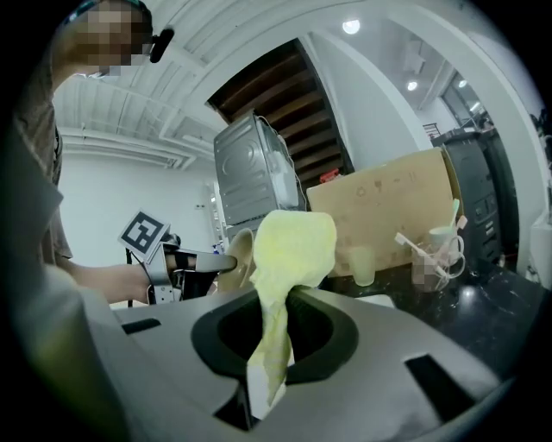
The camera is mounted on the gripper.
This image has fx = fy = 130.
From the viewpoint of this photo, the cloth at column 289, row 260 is 0.10 metres away.
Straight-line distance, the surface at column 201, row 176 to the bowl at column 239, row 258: 2.81 metres.
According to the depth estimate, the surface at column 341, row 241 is 0.40 metres from the camera.
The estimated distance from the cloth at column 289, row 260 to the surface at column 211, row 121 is 2.07 metres.
